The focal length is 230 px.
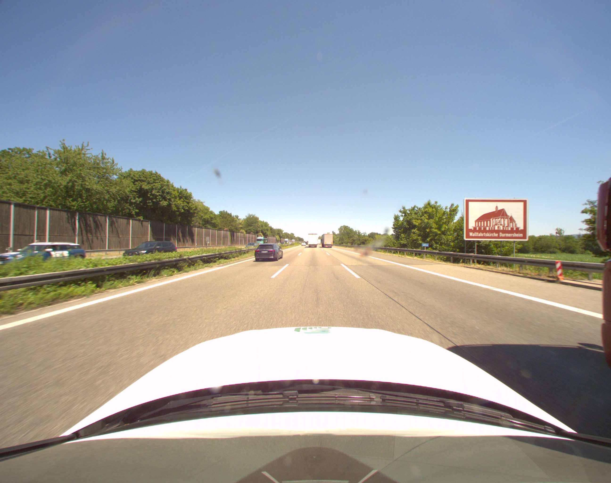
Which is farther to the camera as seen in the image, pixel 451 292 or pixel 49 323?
pixel 451 292

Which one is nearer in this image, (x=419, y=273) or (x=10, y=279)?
(x=10, y=279)

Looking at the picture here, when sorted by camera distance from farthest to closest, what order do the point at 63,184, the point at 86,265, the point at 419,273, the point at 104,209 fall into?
the point at 104,209 > the point at 63,184 > the point at 419,273 > the point at 86,265

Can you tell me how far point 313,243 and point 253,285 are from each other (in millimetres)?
57146

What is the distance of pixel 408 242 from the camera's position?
33044 millimetres

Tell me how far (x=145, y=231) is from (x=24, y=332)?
41737mm

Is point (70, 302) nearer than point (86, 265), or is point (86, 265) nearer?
point (70, 302)

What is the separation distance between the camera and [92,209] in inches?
1179

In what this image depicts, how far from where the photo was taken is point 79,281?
7147mm

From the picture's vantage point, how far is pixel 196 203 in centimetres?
5908

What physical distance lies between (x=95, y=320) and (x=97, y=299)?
2389 mm

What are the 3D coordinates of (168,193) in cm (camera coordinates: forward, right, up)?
(4132, -2547, 833)

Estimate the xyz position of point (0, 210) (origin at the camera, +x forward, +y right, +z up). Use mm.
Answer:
(20173, -27279, 2585)

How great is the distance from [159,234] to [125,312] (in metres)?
44.1

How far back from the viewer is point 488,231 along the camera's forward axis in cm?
1532

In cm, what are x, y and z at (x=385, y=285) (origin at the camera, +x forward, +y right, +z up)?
(789, 261, -155)

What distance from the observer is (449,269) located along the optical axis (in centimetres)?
1175

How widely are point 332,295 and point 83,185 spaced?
37663 millimetres

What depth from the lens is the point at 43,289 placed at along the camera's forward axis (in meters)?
6.46

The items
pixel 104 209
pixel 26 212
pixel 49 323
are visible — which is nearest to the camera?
pixel 49 323

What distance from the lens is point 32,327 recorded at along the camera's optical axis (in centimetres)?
430

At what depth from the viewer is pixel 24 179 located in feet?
82.4

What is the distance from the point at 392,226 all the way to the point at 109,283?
3977 cm
